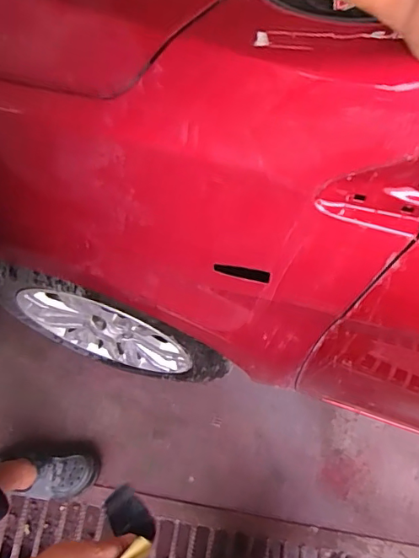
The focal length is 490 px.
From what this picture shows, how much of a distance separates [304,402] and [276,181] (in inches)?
39.03

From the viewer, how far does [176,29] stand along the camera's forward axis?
49.3 cm

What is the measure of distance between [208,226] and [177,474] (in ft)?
2.942

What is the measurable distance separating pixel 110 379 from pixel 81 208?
82.5 centimetres

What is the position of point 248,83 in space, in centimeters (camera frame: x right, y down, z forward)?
(3.4, -18.0, 49.5)

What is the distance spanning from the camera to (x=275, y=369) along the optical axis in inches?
33.96

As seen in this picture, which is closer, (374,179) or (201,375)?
(374,179)

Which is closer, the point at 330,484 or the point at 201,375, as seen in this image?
the point at 201,375

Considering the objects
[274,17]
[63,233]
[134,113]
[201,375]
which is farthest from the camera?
[201,375]

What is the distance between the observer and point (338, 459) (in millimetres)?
1345

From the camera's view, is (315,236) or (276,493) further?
(276,493)

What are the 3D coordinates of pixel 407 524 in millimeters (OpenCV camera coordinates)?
(528, 656, 1286)

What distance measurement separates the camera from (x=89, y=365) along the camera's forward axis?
1388mm

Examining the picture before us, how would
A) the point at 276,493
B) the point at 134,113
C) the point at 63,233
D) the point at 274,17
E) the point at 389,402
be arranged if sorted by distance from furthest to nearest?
1. the point at 276,493
2. the point at 389,402
3. the point at 63,233
4. the point at 134,113
5. the point at 274,17

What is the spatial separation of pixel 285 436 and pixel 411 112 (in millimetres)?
1079

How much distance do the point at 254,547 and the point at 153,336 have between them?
28.02 inches

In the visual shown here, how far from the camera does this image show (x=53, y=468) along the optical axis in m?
1.177

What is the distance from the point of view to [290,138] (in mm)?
507

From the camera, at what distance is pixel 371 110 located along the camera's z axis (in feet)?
1.551

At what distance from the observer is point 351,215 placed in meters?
0.541

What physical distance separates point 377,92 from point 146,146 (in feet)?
0.764

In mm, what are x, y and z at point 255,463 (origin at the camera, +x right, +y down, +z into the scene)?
(126, 511, 1326)

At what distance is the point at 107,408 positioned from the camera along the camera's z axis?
134.2cm
